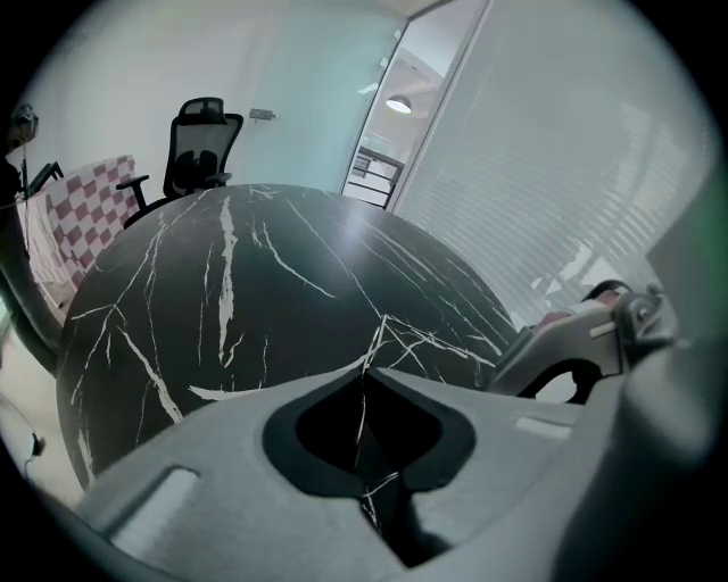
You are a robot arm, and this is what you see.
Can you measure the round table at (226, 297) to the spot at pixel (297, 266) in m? 0.096 metres.
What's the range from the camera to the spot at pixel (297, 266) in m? 0.220 metres.
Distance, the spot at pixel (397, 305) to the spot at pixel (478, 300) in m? 0.227 metres.
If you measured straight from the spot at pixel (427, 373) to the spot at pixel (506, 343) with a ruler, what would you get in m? 0.215 metres.
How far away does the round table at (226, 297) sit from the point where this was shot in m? 0.150 metres.
